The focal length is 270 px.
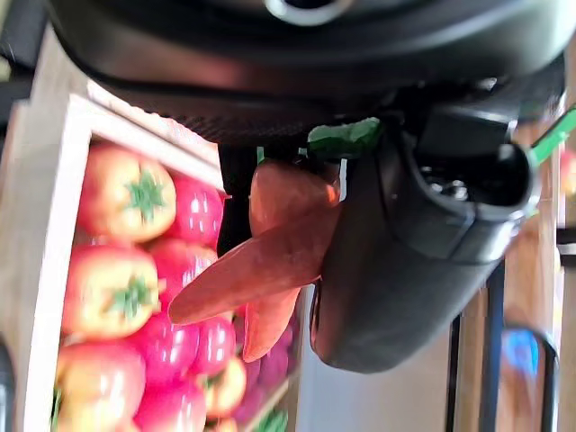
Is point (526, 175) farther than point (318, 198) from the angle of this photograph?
No

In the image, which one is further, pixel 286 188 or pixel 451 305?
pixel 286 188

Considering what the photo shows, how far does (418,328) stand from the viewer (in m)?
0.067

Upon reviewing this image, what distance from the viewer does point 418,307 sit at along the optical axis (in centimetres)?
6.2

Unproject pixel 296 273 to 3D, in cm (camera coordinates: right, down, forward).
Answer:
(-0.2, 1.4, 8.5)

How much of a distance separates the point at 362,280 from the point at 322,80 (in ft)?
0.142

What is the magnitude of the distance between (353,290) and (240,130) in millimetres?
48

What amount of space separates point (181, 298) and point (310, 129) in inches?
3.45

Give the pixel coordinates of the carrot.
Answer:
[260,262]

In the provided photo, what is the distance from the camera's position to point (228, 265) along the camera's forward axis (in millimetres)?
96

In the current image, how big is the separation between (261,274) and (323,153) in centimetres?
4.3

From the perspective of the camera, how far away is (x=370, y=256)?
6.1cm

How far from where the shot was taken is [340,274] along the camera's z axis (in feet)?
0.237

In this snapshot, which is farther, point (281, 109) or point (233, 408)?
point (233, 408)

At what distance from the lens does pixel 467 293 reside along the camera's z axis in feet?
0.199

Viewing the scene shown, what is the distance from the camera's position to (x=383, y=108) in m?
0.057

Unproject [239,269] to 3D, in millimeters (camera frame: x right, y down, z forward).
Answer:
(-21, 14, 92)

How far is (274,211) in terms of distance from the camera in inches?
3.52
